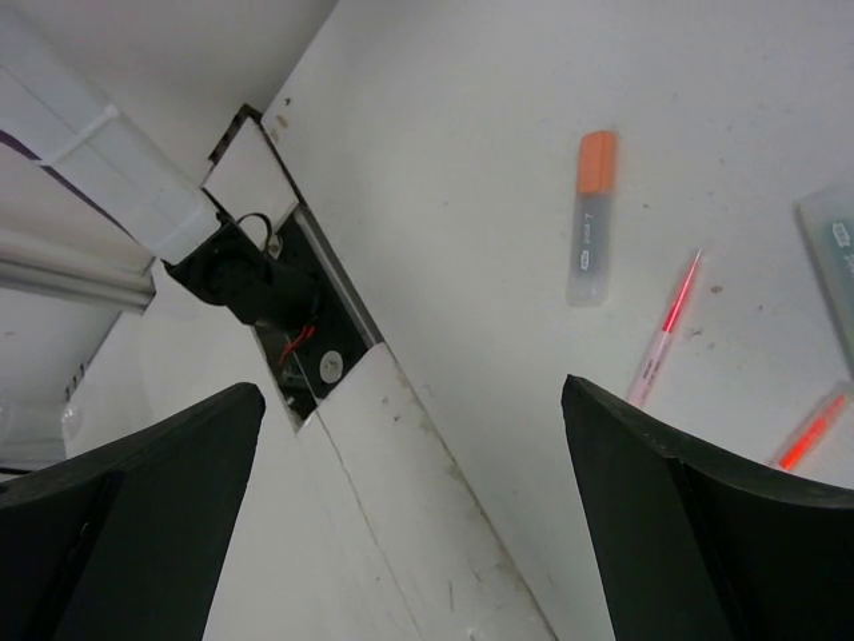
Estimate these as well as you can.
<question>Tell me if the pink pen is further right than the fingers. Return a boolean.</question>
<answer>True</answer>
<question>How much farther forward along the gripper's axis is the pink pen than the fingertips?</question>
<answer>9.0 cm</answer>
